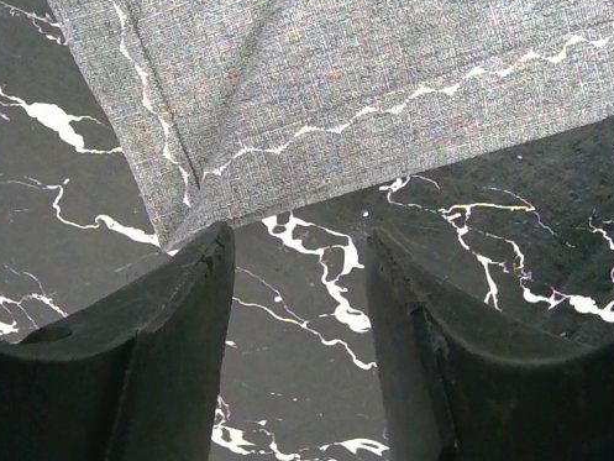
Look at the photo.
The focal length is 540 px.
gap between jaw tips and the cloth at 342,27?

about 0.092 m

